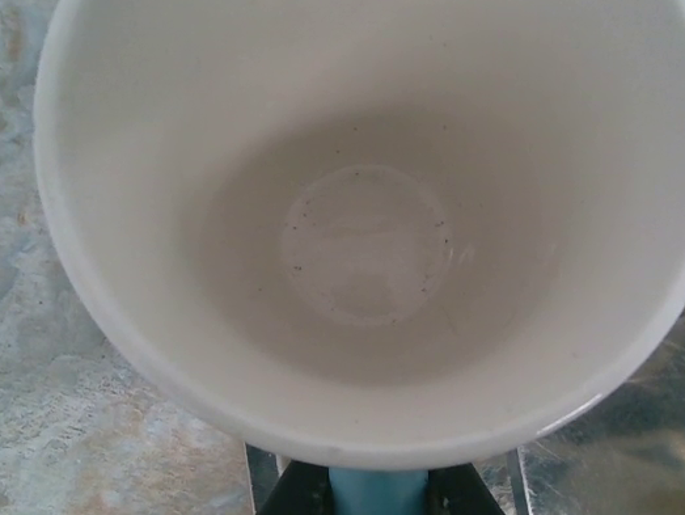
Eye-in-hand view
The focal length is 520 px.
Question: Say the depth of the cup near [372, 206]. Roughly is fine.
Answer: 16 cm

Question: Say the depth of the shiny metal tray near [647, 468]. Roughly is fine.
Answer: 17 cm

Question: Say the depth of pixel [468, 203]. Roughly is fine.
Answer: 14 cm

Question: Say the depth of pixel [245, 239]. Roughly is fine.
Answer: 12 cm

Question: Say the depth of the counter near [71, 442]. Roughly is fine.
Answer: 17 cm

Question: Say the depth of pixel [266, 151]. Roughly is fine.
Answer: 12 cm

